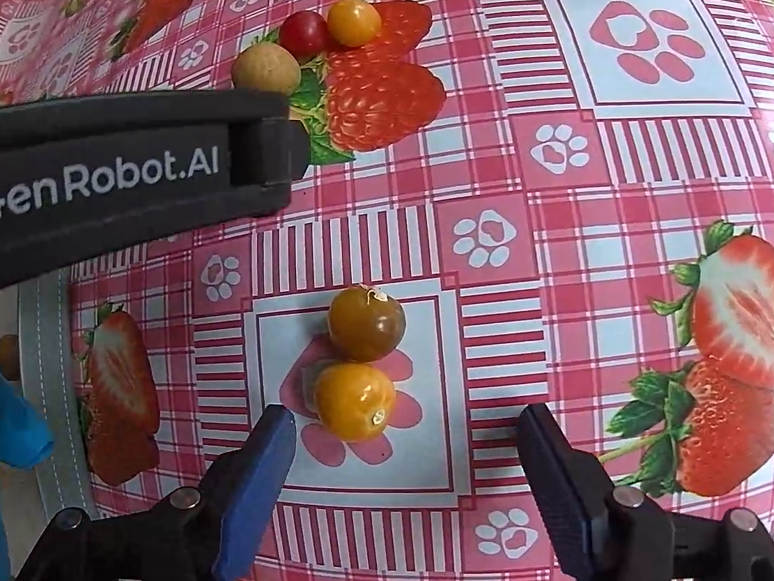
1. the move from the darker amber fruit at (366, 323) to the orange-yellow fruit at (354, 400) in camera left/right, up/down, forward/back? Use meters. Use signs: + is right and up and forward.
(-0.004, -0.021, -0.001)
2. Can you confirm whether the orange-yellow fruit at (354, 400) is wider than 0.049 metres?
nope
